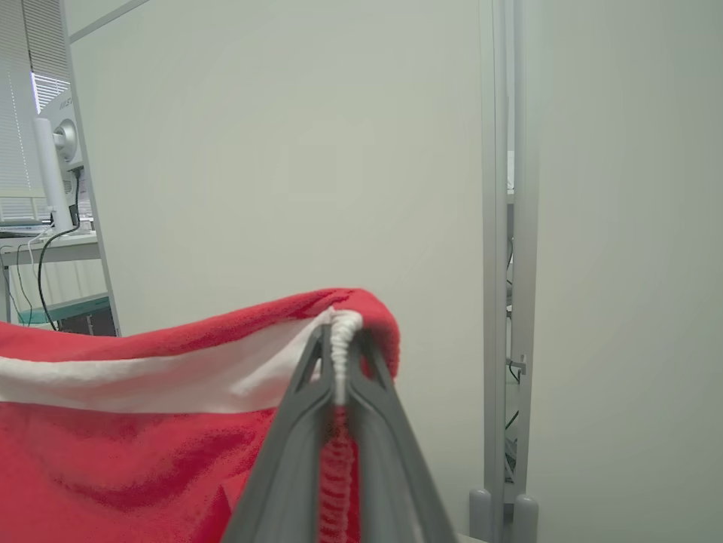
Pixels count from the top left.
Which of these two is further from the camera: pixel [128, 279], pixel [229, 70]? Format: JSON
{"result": "pixel [128, 279]"}
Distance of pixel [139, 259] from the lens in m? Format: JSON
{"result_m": 0.837}
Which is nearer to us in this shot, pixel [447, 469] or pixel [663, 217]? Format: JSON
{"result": "pixel [663, 217]"}
